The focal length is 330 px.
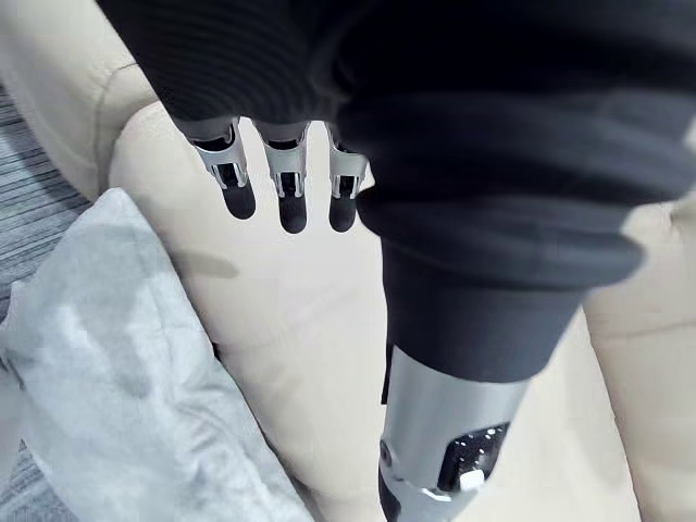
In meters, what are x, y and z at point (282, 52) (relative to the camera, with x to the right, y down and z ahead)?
(-0.014, -0.040, 0.061)

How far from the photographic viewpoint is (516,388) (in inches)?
2.70

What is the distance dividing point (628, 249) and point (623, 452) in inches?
29.15

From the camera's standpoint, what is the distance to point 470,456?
7.4cm

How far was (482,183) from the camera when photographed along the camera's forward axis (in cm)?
5.3

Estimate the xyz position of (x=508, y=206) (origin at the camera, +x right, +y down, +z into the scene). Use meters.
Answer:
(0.025, -0.011, 0.054)

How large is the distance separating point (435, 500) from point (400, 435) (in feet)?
0.054

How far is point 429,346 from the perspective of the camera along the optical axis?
0.067 m

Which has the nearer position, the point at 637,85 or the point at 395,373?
the point at 637,85

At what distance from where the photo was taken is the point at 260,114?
8.4 centimetres

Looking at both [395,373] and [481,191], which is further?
[395,373]

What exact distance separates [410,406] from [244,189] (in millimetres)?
126

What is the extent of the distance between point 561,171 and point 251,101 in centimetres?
6.8

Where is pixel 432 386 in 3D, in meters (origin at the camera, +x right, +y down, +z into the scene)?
(0.016, 0.024, 0.069)

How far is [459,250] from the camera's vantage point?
5.8cm

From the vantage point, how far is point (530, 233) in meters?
0.055

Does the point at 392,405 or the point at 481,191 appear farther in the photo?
the point at 392,405

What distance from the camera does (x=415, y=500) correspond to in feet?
0.255

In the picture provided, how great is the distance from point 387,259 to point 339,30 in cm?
4.1

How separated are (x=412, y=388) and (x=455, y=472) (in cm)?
2.3

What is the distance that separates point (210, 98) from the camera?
0.267ft
